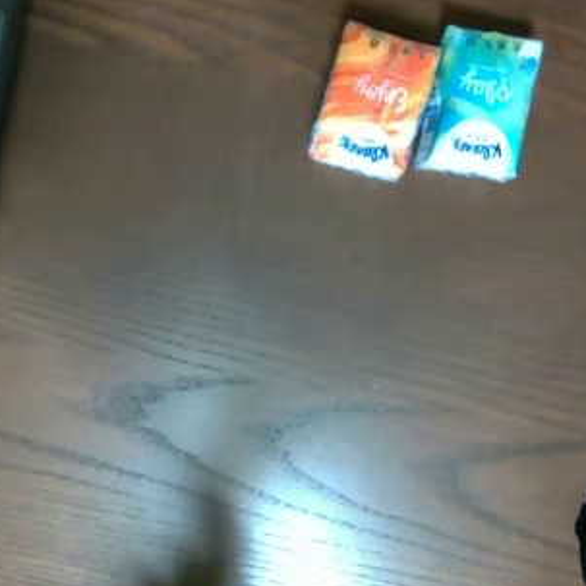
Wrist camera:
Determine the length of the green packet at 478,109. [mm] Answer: It comes to about 73 mm.
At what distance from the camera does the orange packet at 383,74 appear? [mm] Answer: I'd estimate 334 mm.
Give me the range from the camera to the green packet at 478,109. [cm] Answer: It's about 32.8 cm away.
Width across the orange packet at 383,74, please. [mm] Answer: Maybe 52 mm.
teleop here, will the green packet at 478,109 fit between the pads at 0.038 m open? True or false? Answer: False.
